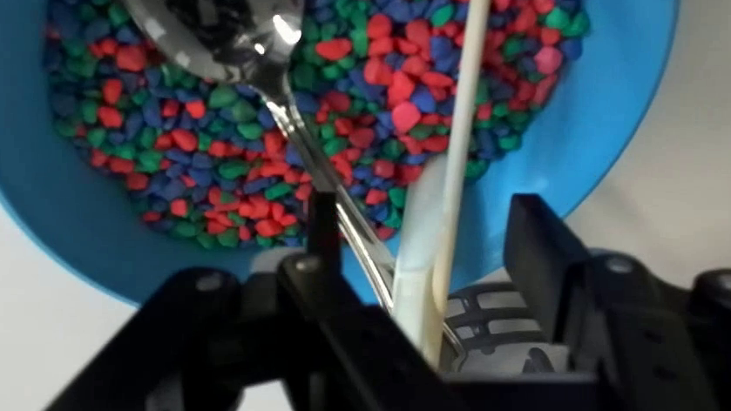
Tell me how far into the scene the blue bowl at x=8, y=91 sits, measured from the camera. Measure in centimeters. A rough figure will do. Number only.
15
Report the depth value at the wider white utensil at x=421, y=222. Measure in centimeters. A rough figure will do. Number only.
20
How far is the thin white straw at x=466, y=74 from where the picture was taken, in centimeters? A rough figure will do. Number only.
18
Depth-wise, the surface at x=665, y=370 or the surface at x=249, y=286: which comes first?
surface at x=665, y=370
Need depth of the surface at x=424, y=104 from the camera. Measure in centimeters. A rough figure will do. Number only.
19
